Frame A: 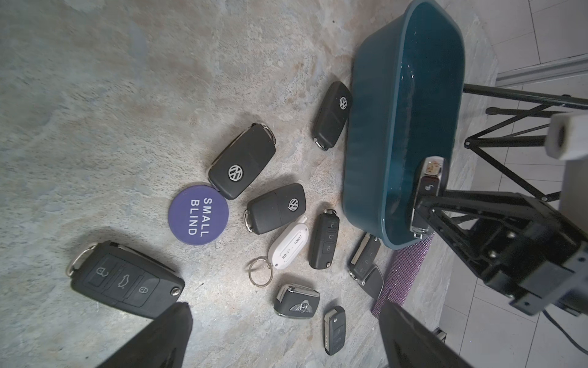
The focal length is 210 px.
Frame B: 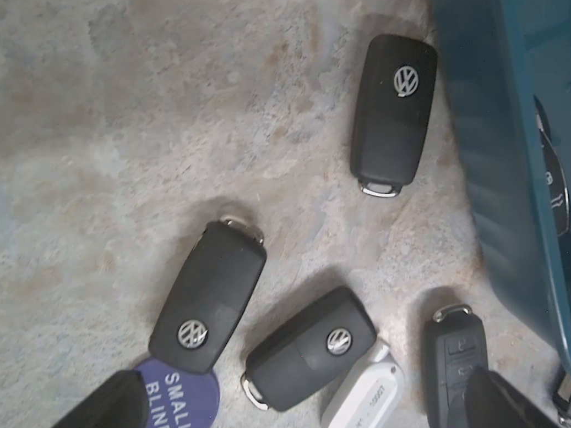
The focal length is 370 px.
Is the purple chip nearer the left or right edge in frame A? left
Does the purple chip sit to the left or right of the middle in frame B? left
